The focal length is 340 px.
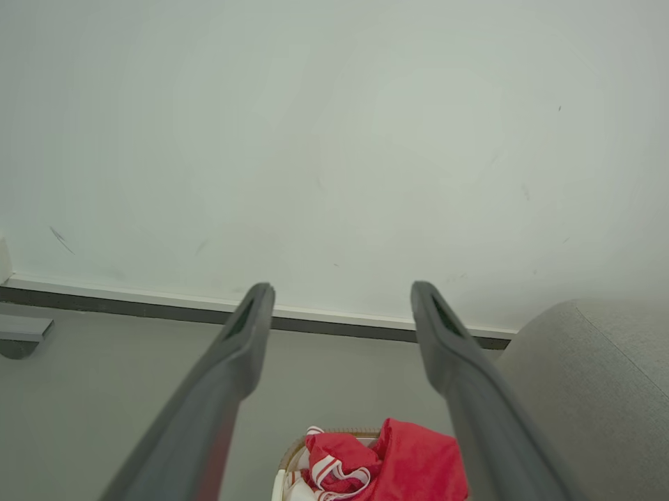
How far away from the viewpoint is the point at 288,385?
2.254 feet

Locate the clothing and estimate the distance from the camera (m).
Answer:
(417, 465), 0.443 m

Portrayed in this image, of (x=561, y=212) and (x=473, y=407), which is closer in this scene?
(x=473, y=407)

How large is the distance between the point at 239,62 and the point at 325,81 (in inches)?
5.50

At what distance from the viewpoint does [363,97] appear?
1.933ft

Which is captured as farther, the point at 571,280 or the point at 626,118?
the point at 571,280

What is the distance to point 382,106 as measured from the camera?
60.0cm

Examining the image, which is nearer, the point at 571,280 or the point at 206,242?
the point at 206,242

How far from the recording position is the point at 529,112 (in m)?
0.631

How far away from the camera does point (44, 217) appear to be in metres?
0.625

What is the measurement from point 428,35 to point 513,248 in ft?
1.595

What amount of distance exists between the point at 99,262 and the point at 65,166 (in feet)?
0.649

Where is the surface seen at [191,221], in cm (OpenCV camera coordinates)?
(-27.8, -5.6, 66.4)

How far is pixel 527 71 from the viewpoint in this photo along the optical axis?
1.953ft

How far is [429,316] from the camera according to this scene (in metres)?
0.089

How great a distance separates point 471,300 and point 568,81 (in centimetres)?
49.9

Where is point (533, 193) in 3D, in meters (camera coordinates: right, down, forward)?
(0.418, -0.121, 0.713)

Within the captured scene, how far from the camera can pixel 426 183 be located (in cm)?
67.9
